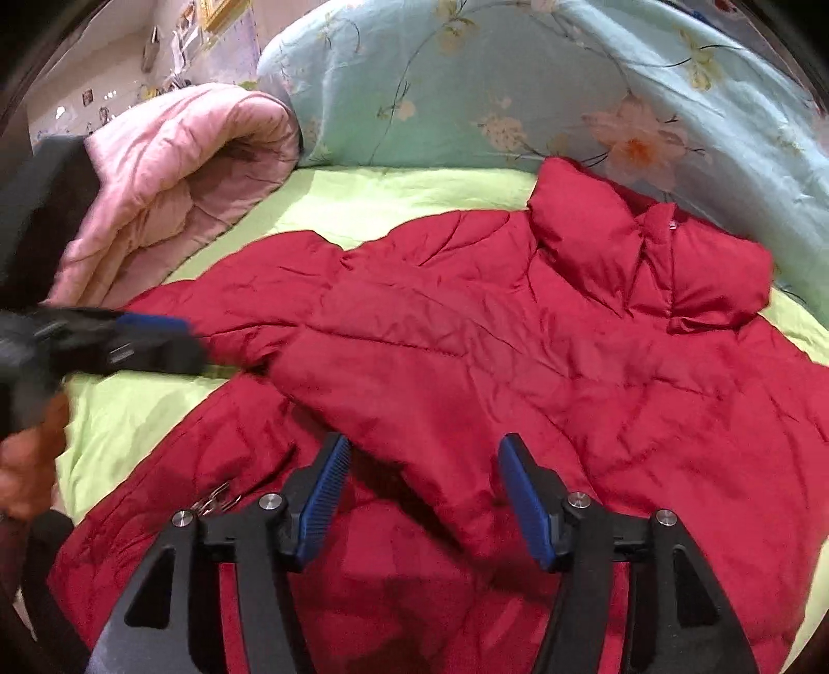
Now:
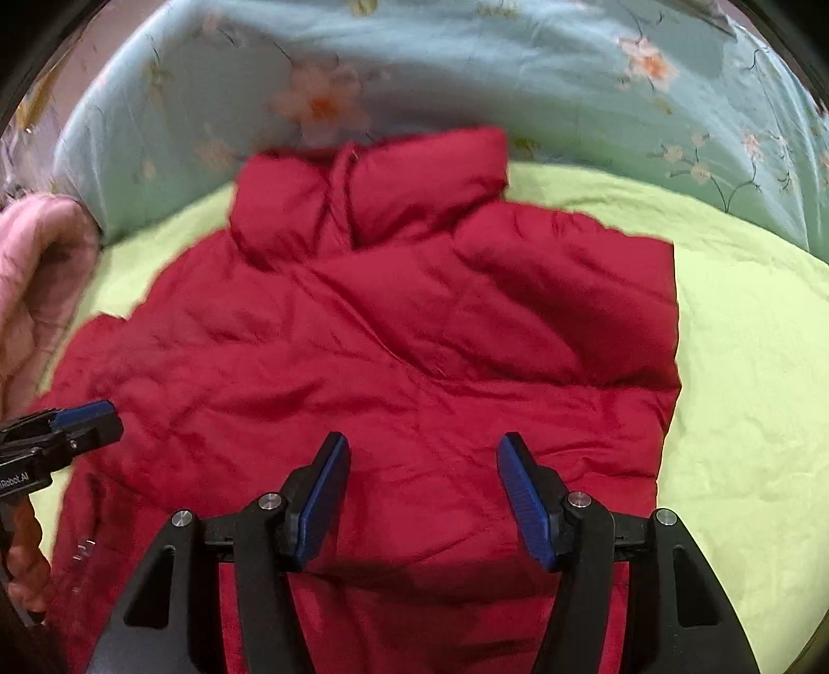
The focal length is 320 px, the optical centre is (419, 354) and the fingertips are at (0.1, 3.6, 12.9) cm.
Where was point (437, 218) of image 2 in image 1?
[734, 316]
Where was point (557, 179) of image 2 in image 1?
[787, 310]
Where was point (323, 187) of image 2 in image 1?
[639, 231]
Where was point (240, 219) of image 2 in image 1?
[560, 221]
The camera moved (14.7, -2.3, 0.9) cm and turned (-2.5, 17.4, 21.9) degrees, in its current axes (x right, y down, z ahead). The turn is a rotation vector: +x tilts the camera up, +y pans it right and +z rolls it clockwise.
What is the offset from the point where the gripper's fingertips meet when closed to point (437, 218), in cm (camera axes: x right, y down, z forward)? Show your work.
Same point in image 1: (734, 316)
Lens distortion: too large to triangulate
Estimated depth ≈ 20.5 cm
Right of the camera ≈ 1.2 cm
Down from the camera ≈ -9.4 cm
From the fingertips = (right, down, depth) - fingertips = (1.2, -9.4, 20.5) - (0.1, 3.6, 12.9) = (1.1, -13.0, 7.6) cm
Would the fingertips close on that exact spot? no
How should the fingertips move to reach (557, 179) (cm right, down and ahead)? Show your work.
Same point in image 1: (787, 310)
Lens distortion: too large to triangulate
Estimated depth ≈ 23.8 cm
Right of the camera ≈ 12.5 cm
Down from the camera ≈ -15.8 cm
From the fingertips = (right, down, depth) - fingertips = (12.5, -15.8, 23.8) - (0.1, 3.6, 12.9) = (12.4, -19.4, 10.9) cm
Would the fingertips close on that exact spot? no
